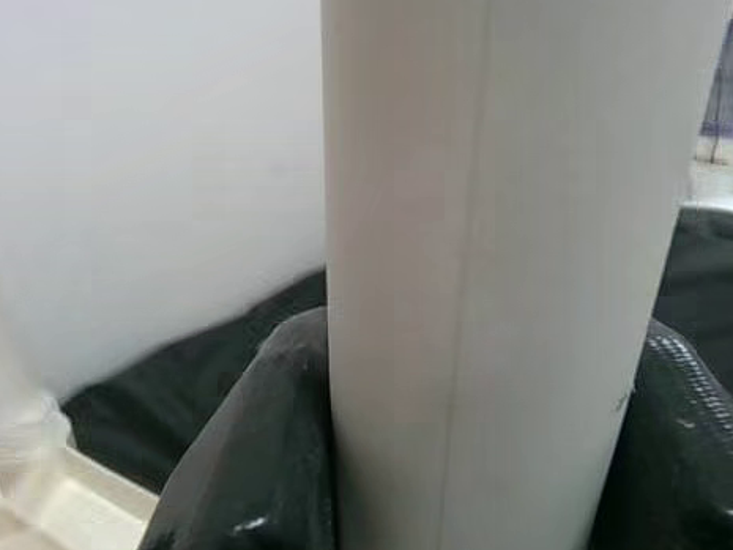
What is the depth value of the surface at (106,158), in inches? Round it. about 19 inches
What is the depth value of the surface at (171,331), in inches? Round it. about 22 inches
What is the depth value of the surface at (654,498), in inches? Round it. about 2 inches
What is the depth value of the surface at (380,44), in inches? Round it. about 2 inches
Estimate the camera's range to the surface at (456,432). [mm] about 60 millimetres
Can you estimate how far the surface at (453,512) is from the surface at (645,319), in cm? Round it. about 3 centimetres
